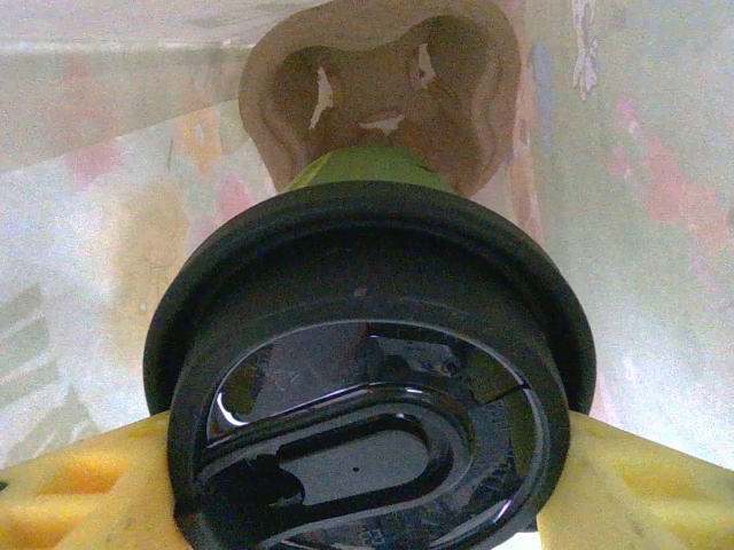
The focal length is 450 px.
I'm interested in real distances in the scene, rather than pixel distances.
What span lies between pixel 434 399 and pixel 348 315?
2.3 centimetres

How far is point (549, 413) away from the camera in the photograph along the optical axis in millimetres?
76

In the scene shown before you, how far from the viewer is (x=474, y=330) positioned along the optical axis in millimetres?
70

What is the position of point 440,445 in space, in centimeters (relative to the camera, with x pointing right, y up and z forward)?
(1.4, -3.1, 8.2)

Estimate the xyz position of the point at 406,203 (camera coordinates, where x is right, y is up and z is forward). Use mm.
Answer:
(7, 12, 77)

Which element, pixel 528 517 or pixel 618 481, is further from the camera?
pixel 528 517

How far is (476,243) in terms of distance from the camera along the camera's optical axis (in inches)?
3.24

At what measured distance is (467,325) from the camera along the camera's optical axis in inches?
2.76

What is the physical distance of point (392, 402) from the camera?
0.076 m

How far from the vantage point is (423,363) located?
0.253 ft

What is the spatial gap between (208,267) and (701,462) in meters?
0.087

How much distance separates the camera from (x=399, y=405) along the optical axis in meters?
0.076

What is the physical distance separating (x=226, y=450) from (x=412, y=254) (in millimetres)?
46

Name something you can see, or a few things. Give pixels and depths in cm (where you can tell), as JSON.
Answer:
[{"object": "takeout coffee", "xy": [367, 378], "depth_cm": 7.8}, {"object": "brown moulded cup carrier", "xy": [379, 86]}]

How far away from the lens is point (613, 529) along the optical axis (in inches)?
2.52

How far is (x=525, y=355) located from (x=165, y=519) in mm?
66

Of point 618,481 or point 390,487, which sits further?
point 390,487
